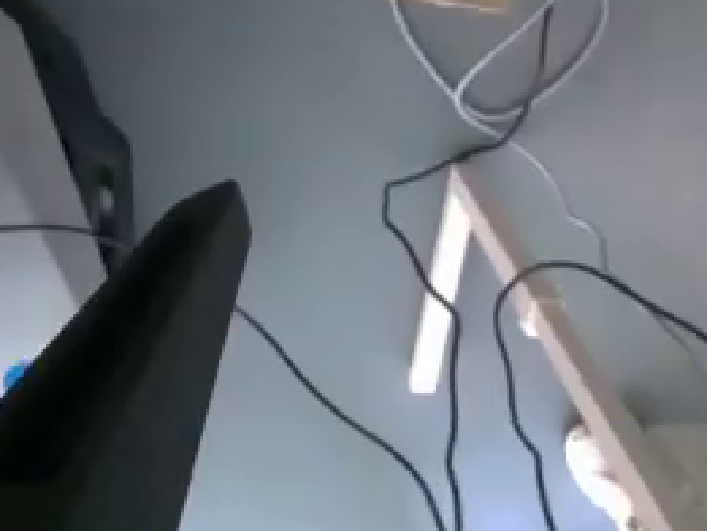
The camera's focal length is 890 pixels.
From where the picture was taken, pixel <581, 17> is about 1043 mm away.
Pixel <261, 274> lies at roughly 1161 mm from the camera.
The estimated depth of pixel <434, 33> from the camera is 1036 mm.
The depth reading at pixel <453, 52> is 1048 mm.
